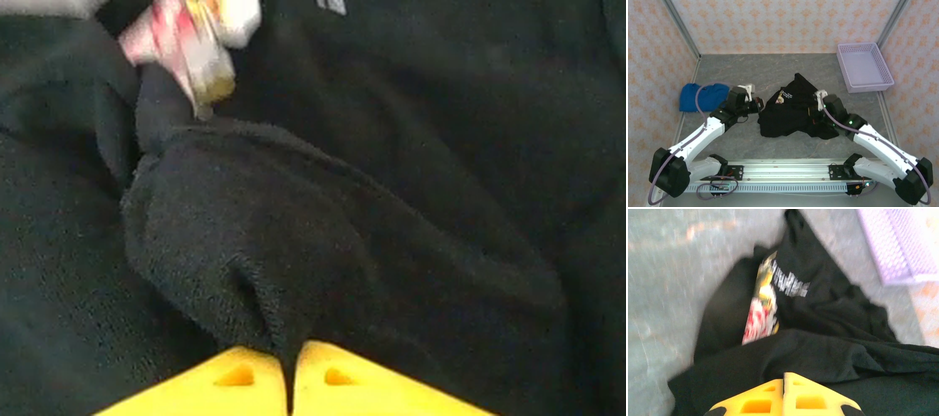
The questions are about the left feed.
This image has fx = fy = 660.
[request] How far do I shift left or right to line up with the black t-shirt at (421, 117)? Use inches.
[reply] right 2.0 in
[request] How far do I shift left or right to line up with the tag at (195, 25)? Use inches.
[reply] left 1.8 in
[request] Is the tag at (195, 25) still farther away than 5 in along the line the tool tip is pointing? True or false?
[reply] true
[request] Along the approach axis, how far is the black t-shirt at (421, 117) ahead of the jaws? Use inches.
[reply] approx. 6.6 in
